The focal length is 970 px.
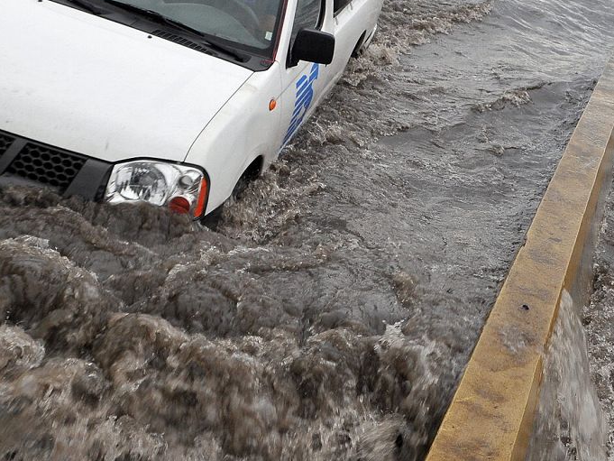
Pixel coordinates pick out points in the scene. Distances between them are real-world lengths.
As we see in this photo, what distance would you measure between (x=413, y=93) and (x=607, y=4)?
703 cm

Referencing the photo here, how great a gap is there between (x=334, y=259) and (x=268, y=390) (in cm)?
132

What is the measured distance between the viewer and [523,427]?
132 inches

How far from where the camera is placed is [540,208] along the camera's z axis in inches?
200

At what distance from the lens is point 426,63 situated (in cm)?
911

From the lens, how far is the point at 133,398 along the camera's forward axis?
348cm

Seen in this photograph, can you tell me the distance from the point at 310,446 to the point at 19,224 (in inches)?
59.0

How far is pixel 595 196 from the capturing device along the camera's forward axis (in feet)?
18.3

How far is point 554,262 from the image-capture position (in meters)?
4.50

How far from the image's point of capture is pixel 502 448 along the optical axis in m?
3.19

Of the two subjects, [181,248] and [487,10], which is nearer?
[181,248]

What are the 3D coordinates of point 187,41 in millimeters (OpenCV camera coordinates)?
(-573, -911, 4683)

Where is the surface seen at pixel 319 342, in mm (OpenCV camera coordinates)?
(55, 452, 3983)

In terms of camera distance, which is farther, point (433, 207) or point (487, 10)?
point (487, 10)

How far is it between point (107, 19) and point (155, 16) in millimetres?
243

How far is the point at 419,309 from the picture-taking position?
449cm

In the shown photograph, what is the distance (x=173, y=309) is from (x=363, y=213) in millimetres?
1870

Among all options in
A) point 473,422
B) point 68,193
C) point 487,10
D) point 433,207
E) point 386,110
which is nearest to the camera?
point 473,422

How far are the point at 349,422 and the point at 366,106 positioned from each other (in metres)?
4.17

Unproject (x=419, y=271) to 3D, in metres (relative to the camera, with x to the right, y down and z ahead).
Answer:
(0.58, 0.21, 4.93)

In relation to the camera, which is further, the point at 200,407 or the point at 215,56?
the point at 215,56

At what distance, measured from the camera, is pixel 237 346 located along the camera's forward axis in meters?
3.82

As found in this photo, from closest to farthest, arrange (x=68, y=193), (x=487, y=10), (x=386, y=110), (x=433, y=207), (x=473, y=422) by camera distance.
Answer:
(x=473, y=422) → (x=68, y=193) → (x=433, y=207) → (x=386, y=110) → (x=487, y=10)
